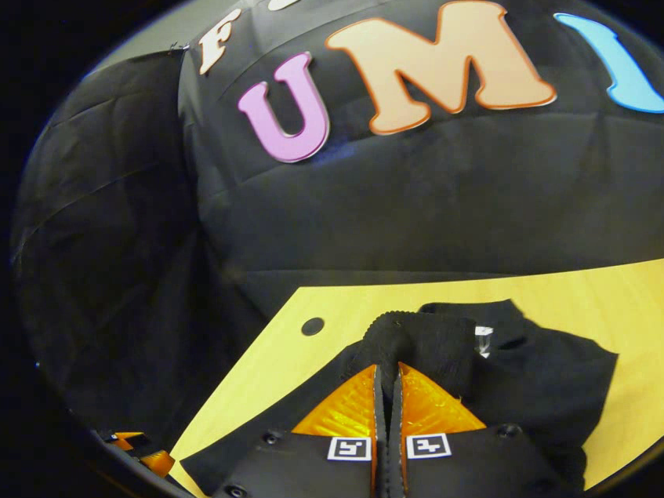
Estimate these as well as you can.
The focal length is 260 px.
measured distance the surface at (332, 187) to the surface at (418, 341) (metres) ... 0.46
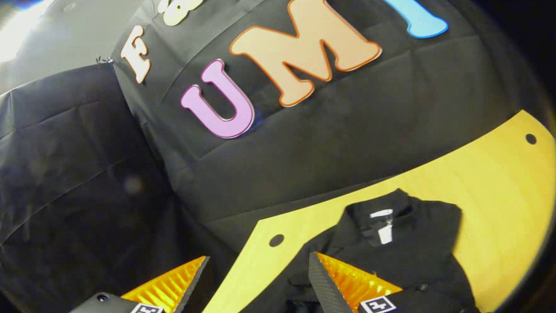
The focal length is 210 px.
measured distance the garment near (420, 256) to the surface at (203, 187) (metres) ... 0.88
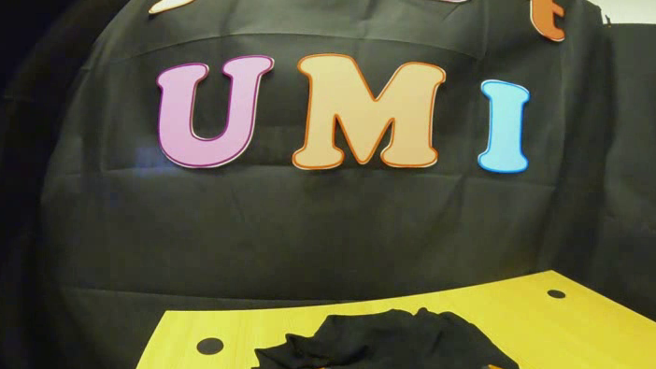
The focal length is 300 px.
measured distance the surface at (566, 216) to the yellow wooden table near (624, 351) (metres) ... 0.48
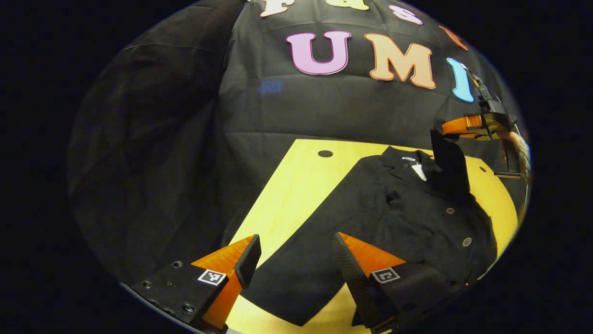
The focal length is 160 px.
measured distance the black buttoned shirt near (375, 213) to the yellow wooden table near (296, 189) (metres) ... 0.17
